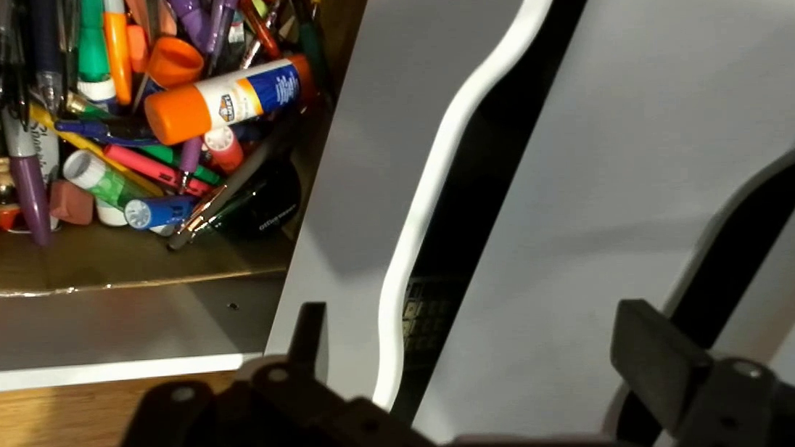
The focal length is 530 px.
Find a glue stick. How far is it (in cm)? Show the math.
Location: (226, 99)
Edge pixels: (149, 123), (311, 77)
Size in pixels = √((311 - 149)² + (123 - 77)²) = 168 px
Actual size ≈ 9.9 cm
Distance = focal length × actual size / size in pixels = 530 × 9.9 / 168 = 31.2 cm
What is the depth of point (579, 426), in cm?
21.2
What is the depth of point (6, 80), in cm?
24.7
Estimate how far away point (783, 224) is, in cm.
16.6
